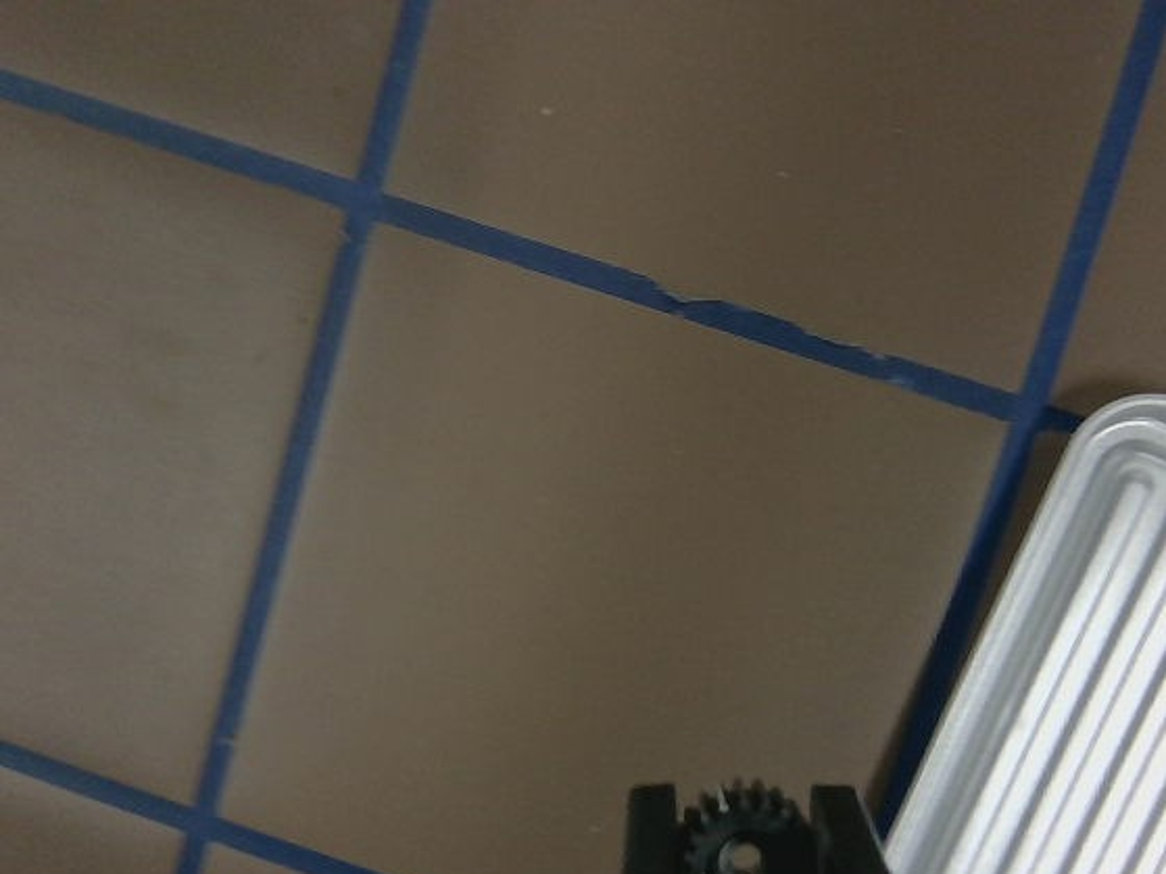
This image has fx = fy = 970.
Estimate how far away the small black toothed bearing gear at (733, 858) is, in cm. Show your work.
Actual size ≈ 1.8 cm
Opposite edges: (683, 858), (812, 858)
Apparent size = 812 − 683 = 129 px
Depth = focal length × actual size / apparent size = 970 × 1.8 / 129 = 13.5 cm
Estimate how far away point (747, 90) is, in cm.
32.5
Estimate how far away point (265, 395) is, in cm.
34.8
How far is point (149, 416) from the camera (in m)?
0.352
